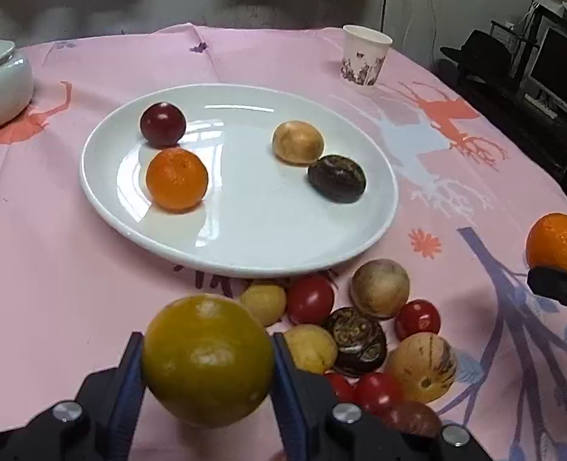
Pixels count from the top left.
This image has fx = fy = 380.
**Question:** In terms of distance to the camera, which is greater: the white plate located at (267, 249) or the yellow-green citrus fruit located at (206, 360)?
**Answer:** white plate

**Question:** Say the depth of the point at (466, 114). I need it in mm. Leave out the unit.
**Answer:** 514

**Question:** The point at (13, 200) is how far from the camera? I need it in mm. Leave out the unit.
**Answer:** 242

